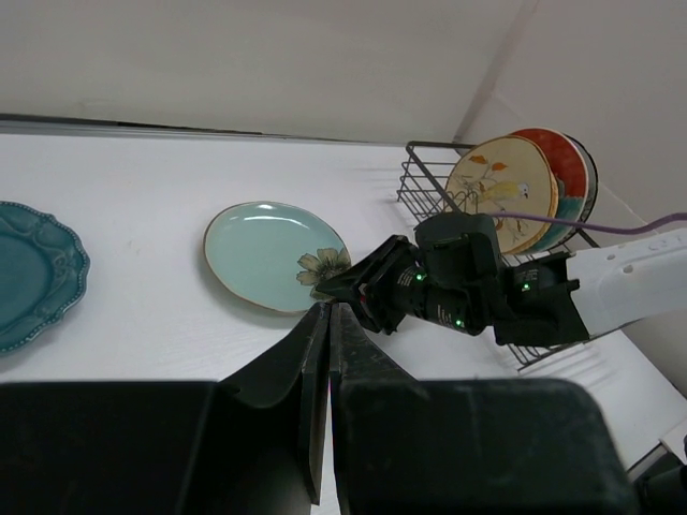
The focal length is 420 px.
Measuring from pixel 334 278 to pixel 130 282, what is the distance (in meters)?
0.234

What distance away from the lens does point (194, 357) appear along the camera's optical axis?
435 millimetres

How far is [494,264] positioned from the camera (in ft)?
1.224

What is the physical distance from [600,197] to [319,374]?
0.898 m

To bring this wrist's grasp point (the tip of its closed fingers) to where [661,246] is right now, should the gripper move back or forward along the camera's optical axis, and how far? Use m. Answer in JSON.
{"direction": "forward", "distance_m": 0.185}

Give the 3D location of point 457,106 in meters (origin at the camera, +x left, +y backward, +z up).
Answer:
(-0.260, -0.979, 0.367)

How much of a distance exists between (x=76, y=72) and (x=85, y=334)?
391 millimetres

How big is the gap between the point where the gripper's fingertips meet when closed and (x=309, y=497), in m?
0.074

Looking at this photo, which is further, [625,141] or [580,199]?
[625,141]

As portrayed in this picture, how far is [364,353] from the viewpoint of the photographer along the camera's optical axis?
0.095 m

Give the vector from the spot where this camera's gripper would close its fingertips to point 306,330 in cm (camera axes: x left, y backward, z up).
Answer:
(0.5, 3.8, -0.2)

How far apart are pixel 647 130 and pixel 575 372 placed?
45.1 cm

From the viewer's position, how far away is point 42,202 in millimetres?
495

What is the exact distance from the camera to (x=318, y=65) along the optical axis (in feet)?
2.413

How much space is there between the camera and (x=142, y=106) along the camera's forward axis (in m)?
0.650

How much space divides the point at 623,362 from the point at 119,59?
2.977 feet

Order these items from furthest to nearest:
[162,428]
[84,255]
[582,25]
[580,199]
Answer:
1. [582,25]
2. [580,199]
3. [84,255]
4. [162,428]

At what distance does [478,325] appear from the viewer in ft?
1.346

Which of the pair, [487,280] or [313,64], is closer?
[487,280]

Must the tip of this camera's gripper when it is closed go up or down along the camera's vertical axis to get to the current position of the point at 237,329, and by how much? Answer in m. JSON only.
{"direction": "down", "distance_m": 0.059}

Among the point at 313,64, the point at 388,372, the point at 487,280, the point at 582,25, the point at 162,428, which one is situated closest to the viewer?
the point at 162,428

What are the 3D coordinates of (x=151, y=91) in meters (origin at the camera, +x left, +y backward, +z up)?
(0.299, -0.640, 0.264)

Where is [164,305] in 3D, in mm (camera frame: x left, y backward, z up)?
(201, -462, -46)

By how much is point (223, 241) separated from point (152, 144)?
22.0 cm

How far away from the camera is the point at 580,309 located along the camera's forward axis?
0.350 meters

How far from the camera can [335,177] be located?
753 mm
